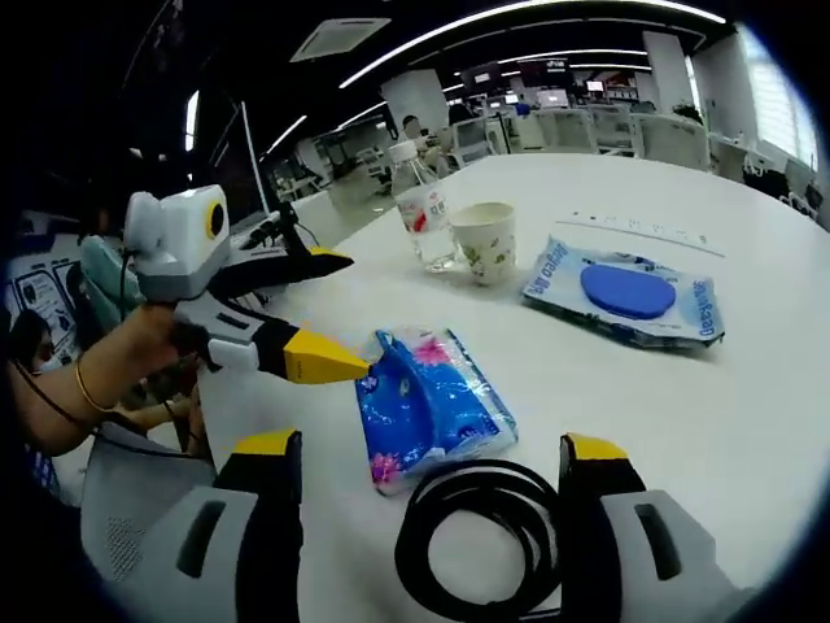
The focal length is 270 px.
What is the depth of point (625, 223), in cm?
32.5
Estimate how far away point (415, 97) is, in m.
4.34
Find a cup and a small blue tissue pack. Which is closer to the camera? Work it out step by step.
Cup: at (483, 226), depth ~ 25.7 cm
Small blue tissue pack: at (431, 409), depth ~ 18.4 cm
Compare the depths: 18.4 < 25.7
Closer: small blue tissue pack
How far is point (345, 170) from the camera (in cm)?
502.2
